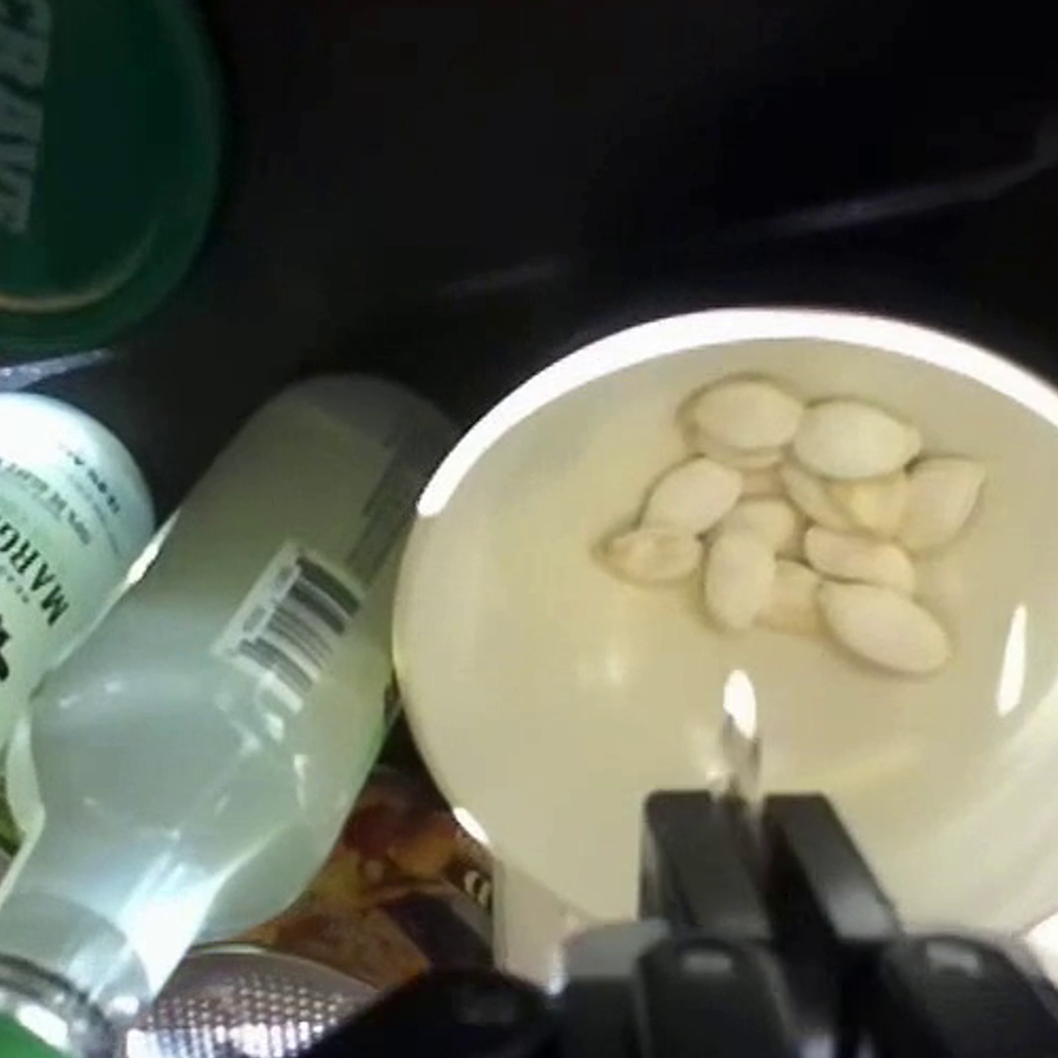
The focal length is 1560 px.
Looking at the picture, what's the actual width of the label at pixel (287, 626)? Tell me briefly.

1.5cm, roughly.

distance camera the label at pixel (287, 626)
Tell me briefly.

21.7cm.

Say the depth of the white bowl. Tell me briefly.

Depth: 24.7cm.

